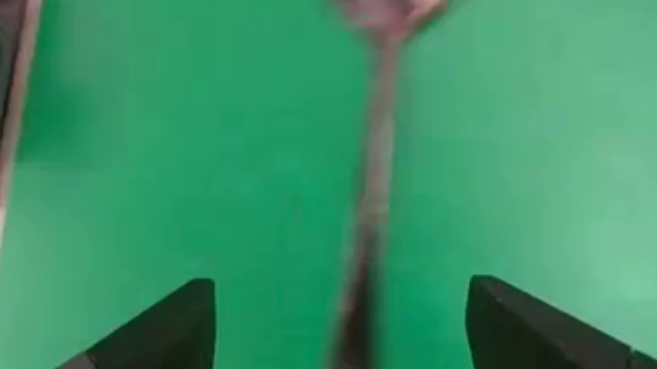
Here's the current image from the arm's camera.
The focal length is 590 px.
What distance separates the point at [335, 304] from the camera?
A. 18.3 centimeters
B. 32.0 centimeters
A.
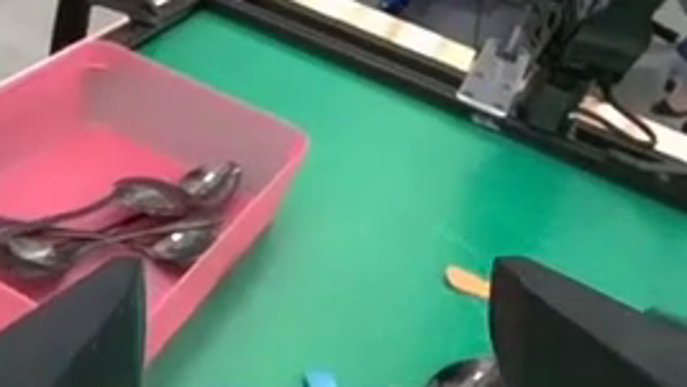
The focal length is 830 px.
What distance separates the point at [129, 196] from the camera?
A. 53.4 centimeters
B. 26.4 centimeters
A.
